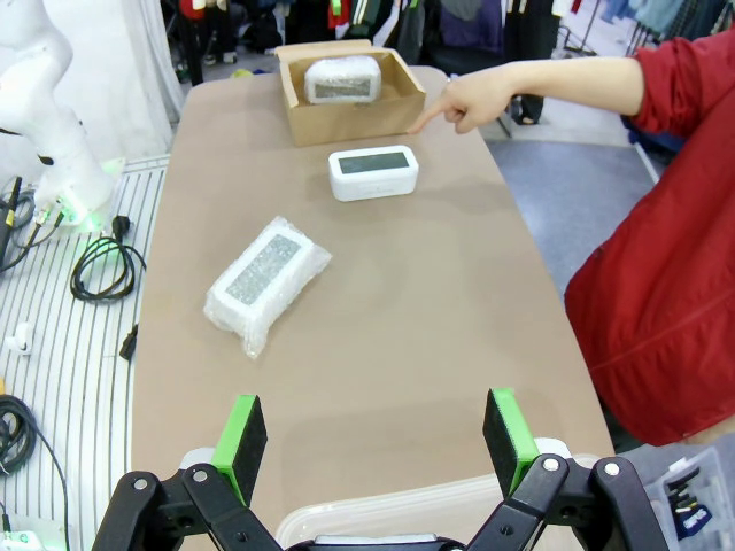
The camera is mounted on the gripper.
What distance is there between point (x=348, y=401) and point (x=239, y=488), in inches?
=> Roughly 15 inches
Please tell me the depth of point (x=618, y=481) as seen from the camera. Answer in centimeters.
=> Roughly 8 centimeters
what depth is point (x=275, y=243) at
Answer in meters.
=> Roughly 0.53 meters
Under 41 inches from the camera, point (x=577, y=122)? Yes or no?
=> No
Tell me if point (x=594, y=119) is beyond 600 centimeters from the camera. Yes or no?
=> No
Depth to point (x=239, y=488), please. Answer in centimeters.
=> Roughly 10 centimeters
